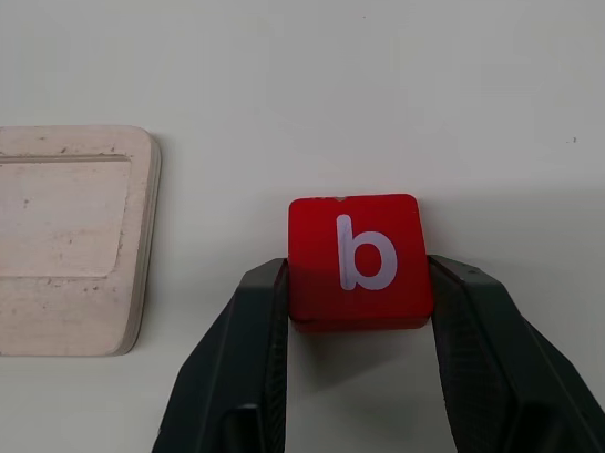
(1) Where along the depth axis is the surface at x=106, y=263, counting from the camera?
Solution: about 10.5 cm
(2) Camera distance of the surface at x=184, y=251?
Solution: about 10.9 cm
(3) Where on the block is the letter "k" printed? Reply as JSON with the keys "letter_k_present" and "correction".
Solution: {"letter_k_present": false, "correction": "The letter on the block's face is a lowercase b, not a k."}
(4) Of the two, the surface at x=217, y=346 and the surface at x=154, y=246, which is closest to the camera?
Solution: the surface at x=217, y=346
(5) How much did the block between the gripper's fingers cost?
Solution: Can't tell from the photo.
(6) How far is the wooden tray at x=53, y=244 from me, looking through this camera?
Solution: about 10.7 cm
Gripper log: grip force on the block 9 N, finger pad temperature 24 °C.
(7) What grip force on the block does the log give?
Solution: The log gives a grip force of 9 N.
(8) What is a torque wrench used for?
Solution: It is used to tighten a bolt or nut to a chosen torque.
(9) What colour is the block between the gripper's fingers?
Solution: Red.
